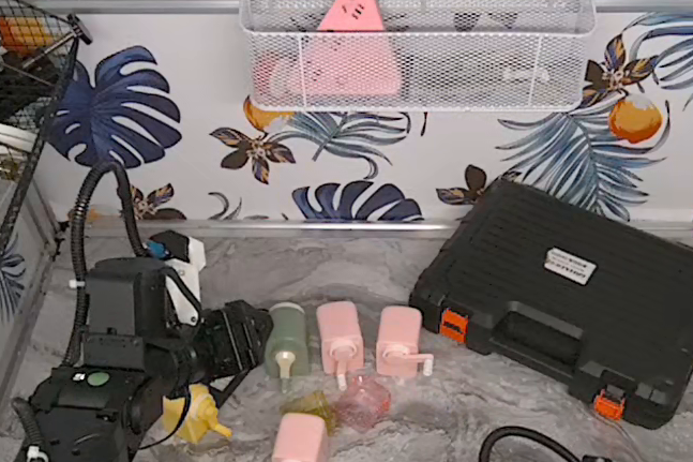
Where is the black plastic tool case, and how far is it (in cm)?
(647, 314), 104.9 cm
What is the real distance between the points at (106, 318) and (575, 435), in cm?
61.5
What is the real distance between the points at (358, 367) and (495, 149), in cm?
38.5
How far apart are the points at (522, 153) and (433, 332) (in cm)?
31.0
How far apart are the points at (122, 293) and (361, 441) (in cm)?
45.1
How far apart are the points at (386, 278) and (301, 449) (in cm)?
35.7
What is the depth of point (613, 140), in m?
1.157
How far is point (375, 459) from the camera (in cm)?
99.6
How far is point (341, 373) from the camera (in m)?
1.056
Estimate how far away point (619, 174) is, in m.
1.214
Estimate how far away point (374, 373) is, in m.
1.062
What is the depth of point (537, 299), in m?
1.068
